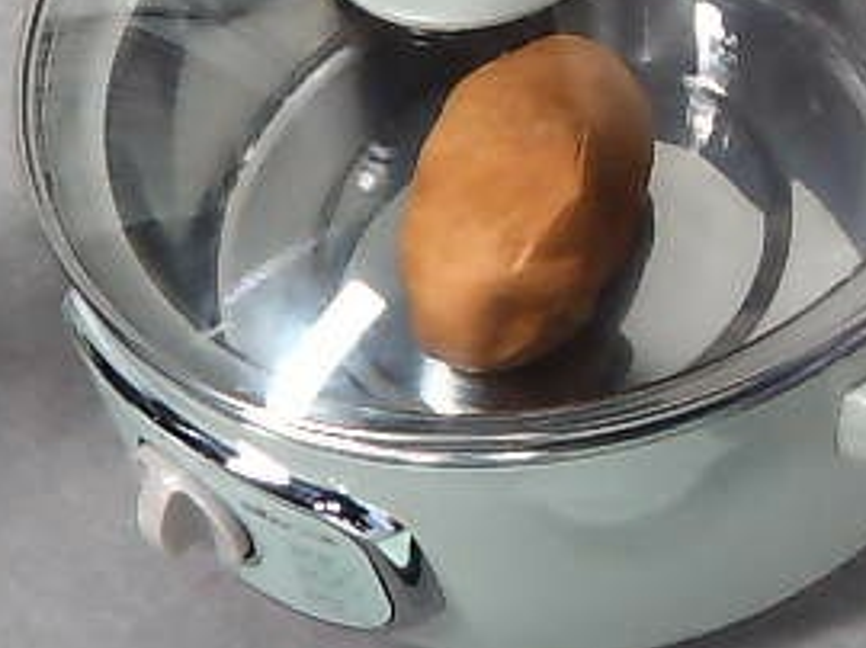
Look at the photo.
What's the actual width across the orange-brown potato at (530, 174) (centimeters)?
My estimate is 6.0 cm.
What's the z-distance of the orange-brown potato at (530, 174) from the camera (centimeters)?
35.9 cm.
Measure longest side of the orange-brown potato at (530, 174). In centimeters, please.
Probably 8.9 cm.
